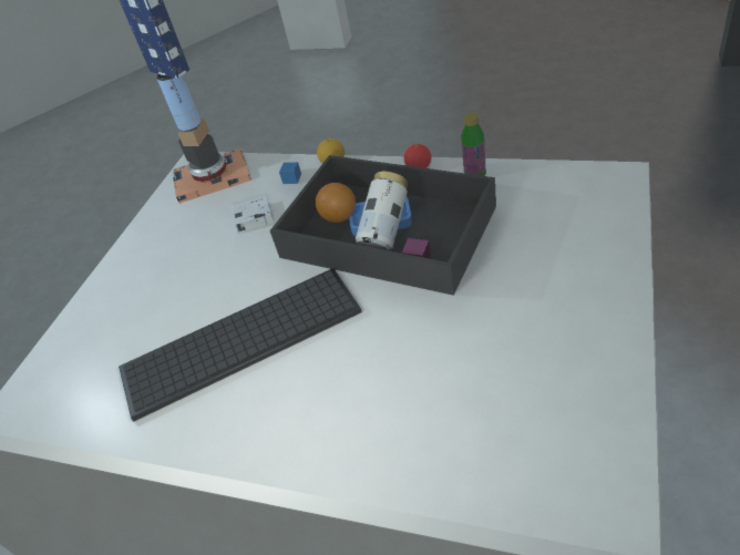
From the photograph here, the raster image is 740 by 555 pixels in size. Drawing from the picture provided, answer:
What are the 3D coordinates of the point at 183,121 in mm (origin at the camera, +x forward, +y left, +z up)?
(1447, 415, 348)

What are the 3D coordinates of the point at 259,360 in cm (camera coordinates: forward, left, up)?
(115.3, 19.4, -14.6)

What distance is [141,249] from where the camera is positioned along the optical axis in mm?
1440

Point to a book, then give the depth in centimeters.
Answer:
(203, 188), 153.4 centimeters

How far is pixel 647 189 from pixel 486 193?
333 millimetres

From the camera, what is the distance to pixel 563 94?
268.6 cm

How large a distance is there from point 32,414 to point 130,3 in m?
0.802

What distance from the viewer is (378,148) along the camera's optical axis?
2632mm

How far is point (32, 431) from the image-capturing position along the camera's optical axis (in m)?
1.133

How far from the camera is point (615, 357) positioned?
1.039 m

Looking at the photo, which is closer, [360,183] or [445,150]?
[360,183]

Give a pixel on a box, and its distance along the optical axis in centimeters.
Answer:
(201, 152), 150.8 centimeters

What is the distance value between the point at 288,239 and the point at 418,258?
278 mm

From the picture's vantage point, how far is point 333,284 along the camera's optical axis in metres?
1.242

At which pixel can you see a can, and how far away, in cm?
(180, 102), 141.5 cm

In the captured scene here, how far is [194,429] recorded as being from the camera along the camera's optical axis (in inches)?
42.49

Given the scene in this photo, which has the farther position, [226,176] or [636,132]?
[636,132]

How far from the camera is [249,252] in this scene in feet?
4.504

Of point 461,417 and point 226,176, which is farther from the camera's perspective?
point 226,176

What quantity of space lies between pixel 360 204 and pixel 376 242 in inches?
6.82
